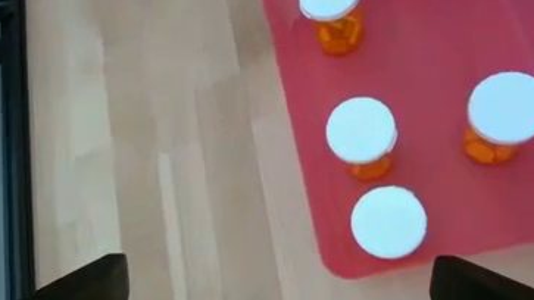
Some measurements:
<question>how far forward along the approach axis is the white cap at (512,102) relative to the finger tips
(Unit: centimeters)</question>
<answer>19</answer>
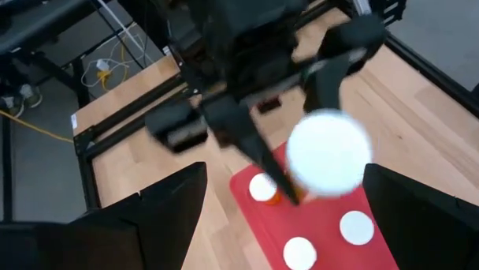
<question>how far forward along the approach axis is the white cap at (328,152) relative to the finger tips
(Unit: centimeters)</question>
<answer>3</answer>
